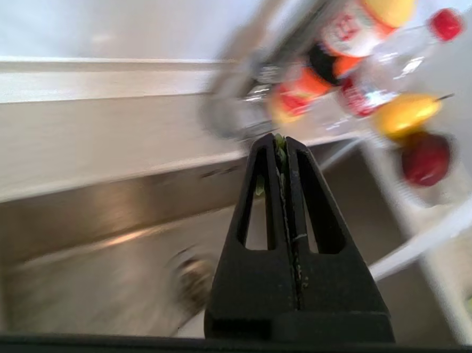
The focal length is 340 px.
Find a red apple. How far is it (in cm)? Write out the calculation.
Pixel: (427, 154)
Endpoints: (421, 185), (429, 133)
Size in the image = √((429 - 421)² + (185 - 133)²) = 53 px
True size ≈ 8.1 cm
Distance from the camera = focal length · true size / size in the image = 340 · 8.1 / 53 = 52.0 cm
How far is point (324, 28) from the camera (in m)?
0.364
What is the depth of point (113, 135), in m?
0.385
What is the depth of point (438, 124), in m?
0.581
